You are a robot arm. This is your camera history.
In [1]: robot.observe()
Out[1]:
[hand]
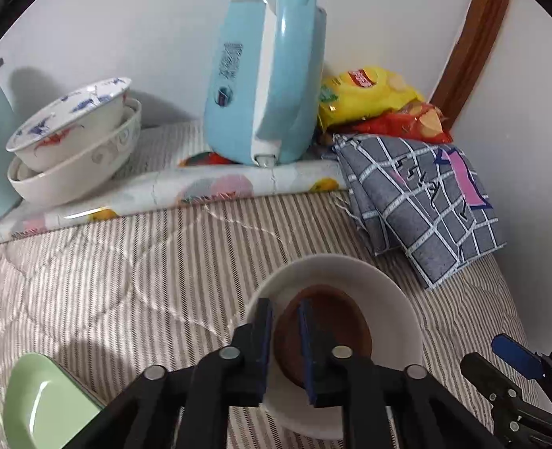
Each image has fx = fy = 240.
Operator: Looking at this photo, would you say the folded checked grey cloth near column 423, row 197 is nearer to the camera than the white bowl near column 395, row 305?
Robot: no
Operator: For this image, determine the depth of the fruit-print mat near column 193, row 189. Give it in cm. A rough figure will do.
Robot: 23 cm
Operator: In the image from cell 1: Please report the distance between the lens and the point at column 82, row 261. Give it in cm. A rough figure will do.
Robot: 19 cm
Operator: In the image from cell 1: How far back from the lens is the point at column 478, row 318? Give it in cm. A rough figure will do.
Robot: 21 cm
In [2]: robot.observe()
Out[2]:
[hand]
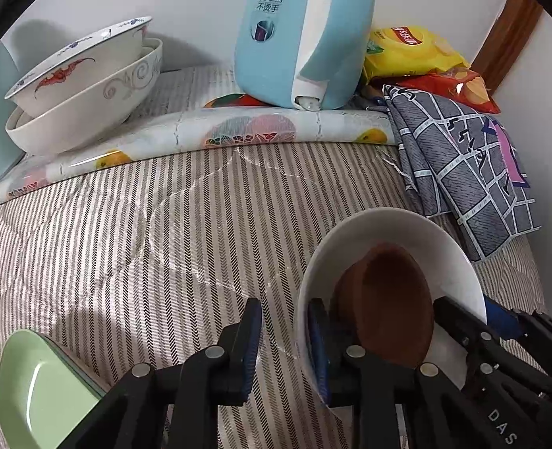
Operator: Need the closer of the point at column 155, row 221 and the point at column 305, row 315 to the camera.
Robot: the point at column 305, row 315
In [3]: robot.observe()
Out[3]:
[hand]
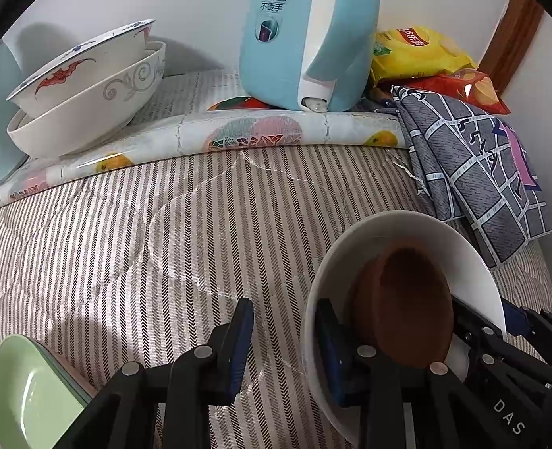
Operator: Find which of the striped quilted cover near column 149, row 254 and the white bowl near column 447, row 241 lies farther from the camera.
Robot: the striped quilted cover
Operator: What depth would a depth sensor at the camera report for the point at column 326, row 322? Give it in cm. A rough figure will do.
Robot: 9 cm
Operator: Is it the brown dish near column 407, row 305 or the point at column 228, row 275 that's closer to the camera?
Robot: the brown dish near column 407, row 305
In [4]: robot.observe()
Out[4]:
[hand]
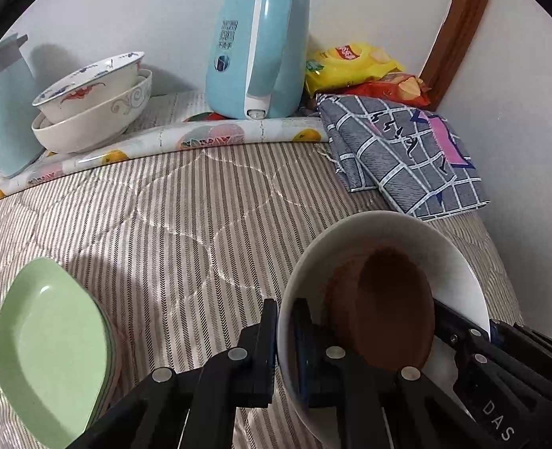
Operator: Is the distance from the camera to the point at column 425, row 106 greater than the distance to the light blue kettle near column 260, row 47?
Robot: yes
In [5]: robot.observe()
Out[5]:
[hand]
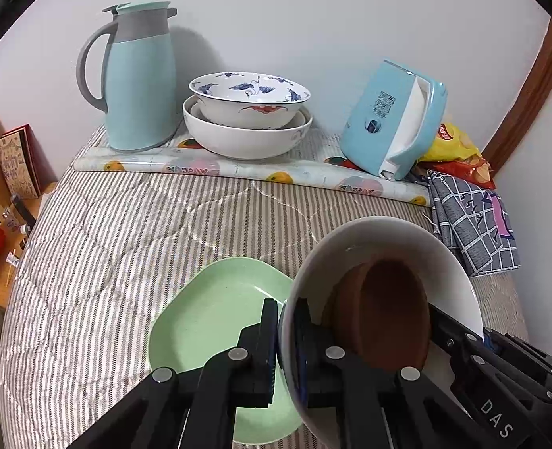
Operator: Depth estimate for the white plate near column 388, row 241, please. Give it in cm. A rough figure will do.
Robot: 13 cm
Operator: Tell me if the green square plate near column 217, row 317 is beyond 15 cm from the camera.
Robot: yes
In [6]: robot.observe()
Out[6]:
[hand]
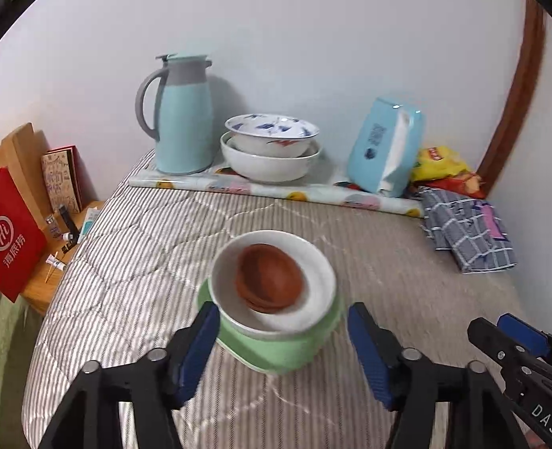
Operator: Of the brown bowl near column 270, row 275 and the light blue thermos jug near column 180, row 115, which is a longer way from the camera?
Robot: the light blue thermos jug
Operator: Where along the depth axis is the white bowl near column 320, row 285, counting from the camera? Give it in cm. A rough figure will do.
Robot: 25 cm
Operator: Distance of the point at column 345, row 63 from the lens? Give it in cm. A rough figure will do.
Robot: 44 cm
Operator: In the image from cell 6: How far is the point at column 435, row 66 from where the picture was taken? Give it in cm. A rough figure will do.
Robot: 41 cm
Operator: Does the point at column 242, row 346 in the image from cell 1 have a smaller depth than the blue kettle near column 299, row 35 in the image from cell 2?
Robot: yes
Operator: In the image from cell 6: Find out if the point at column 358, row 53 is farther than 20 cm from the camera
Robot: yes
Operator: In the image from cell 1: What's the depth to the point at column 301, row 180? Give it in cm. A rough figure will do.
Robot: 26 cm
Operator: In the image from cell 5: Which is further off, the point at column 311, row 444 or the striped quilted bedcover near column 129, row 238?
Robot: the striped quilted bedcover near column 129, row 238
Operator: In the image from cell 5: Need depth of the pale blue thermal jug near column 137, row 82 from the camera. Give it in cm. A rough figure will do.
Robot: 26 cm
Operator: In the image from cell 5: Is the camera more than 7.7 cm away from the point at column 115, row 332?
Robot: yes
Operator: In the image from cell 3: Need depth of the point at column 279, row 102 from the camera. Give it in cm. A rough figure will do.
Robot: 22 cm
